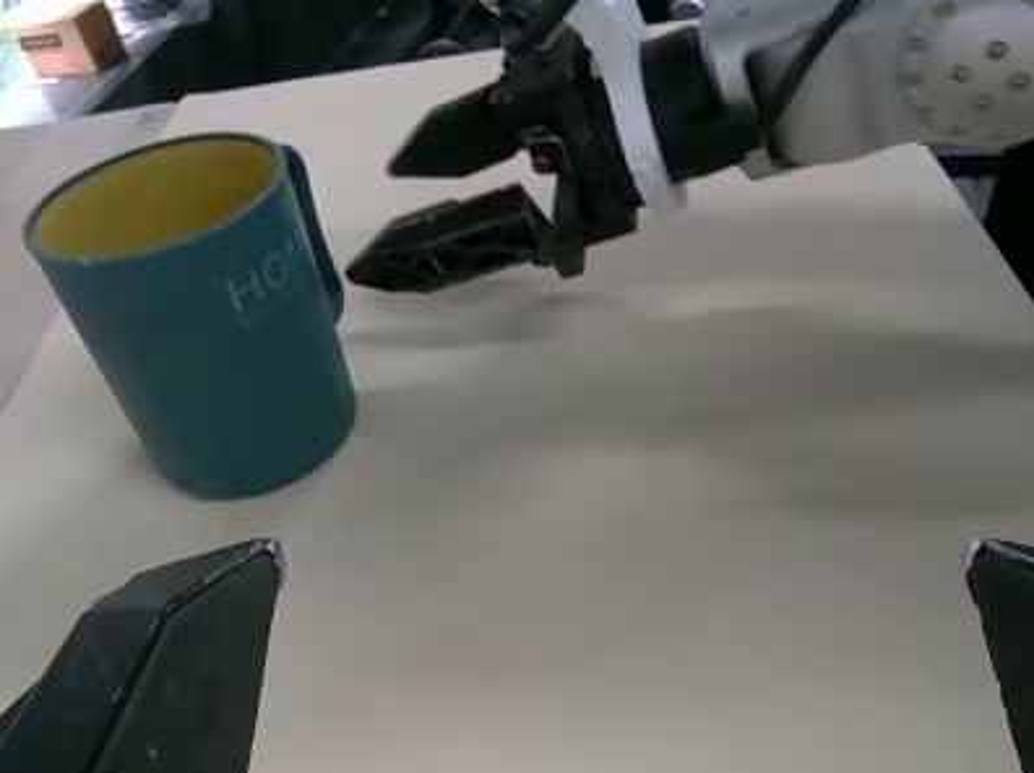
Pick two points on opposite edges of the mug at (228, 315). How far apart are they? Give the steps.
Physical size ≈ 11.6 cm
Edge pixels: (135, 152), (316, 466)
Apparent size = √((316 − 135)² + (466 − 152)²) = 362 px
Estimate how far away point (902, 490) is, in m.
0.296
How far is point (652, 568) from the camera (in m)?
0.285
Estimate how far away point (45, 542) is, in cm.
33.5
